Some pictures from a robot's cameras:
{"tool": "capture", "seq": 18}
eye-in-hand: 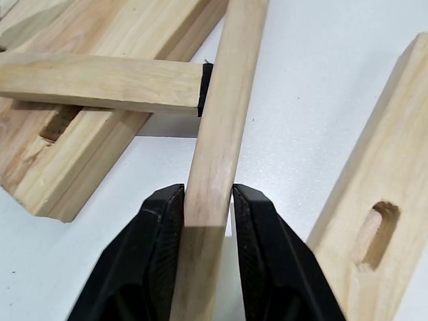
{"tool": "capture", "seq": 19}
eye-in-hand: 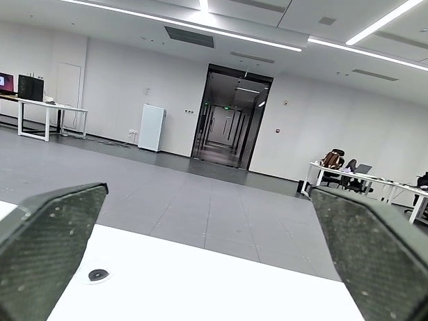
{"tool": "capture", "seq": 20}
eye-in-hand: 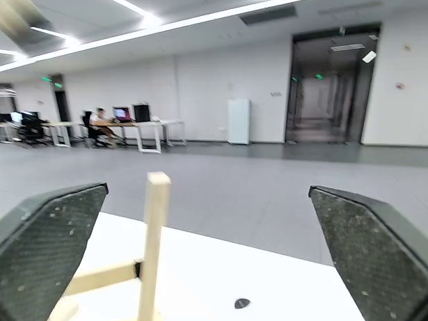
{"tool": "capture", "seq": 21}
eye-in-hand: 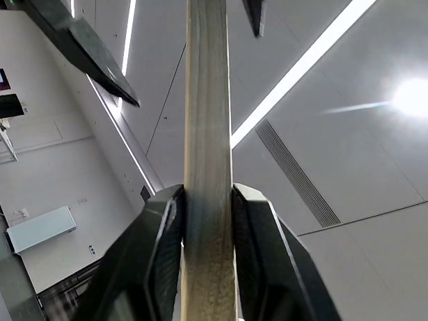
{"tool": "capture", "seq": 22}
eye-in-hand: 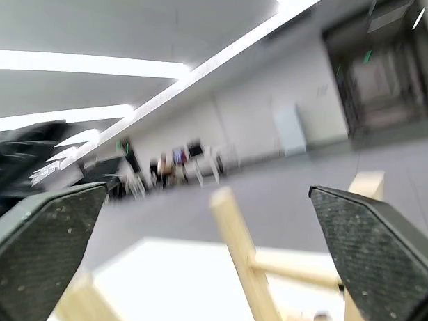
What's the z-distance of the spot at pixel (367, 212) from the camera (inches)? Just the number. 2.5
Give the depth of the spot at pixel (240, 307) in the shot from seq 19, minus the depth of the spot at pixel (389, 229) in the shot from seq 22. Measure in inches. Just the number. 10.6
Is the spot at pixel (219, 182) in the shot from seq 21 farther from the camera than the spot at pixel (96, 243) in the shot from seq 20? nope
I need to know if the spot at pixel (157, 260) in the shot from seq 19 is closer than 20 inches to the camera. yep
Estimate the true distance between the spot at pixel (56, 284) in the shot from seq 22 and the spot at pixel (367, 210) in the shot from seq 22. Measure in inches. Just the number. 3.8
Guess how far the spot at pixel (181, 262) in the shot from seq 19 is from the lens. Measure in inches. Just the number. 15.8
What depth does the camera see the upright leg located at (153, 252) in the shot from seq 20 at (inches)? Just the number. 8.4
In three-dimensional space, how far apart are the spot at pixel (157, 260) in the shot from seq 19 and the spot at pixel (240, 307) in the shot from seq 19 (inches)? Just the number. 6.8
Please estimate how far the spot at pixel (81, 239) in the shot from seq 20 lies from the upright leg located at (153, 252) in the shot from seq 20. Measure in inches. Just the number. 6.0
